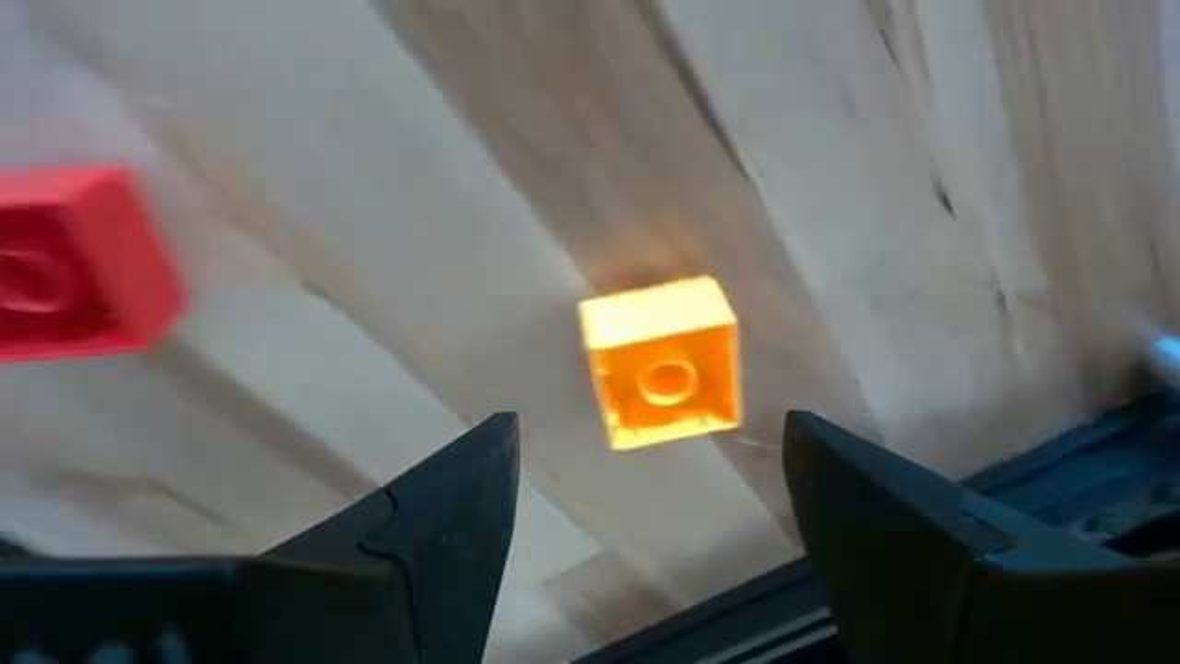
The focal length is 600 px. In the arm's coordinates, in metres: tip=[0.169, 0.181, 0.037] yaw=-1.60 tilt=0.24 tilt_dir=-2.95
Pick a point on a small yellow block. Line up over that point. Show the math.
Small yellow block: at (662, 362)
Going straight down, the gripper lands at: (644, 350)
Gap right in the picture ≈ 0.004 m
Gap up in the picture ≈ -0.003 m
Picture right, in the arm's axes = (cos(yaw), sin(yaw)) = (cos(-1.60), sin(-1.60)) = (-0.029, -1.000)
Picture up, in the arm's axes = (-sin(yaw), cos(yaw)) = (1.000, -0.029)
Move = gap right * picture right + gap up * picture up = 0.004 * (-0.029, -1.000) + (-0.003) * (1.000, -0.029) = (-0.003, -0.004) m
Target = tip + move = (0.169, 0.181) + (-0.003, -0.004) = (0.166, 0.177) m
Length of the move = sqrt((-0.003)^2 + (-0.004)^2) = 0.005 m
Lined up to begin with (within 0.02 m)? 0.005 < 0.02, so yes
